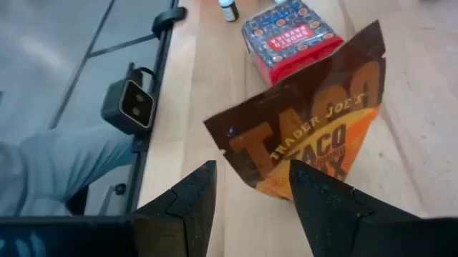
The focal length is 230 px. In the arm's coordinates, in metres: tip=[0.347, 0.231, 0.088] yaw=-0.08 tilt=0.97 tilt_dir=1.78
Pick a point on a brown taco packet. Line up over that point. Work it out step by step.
Brown taco packet: at (308, 143)
Going straight down, the gripper lands at: (252, 169)
Gap right in the image ≈ 0.026 m
Gap up in the image ≈ 0.012 m
Image right, in the arm's axes = (cos(yaw), sin(yaw)) = (cos(-0.08), sin(-0.08)) = (0.997, -0.080)
Image up, in the arm's axes = (-sin(yaw), cos(yaw)) = (0.080, 0.997)
Move = gap right × image right + gap up × image up = 0.026 × (0.997, -0.080) + 0.012 × (0.080, 0.997) = (0.027, 0.010) m
Target = tip + move = (0.347, 0.231) + (0.027, 0.010) = (0.374, 0.241) m
Length of the move = √(0.027² + 0.010²) = 0.029 m
Lined up to begin with (within 0.02 m)? 0.029 ≥ 0.02, so no
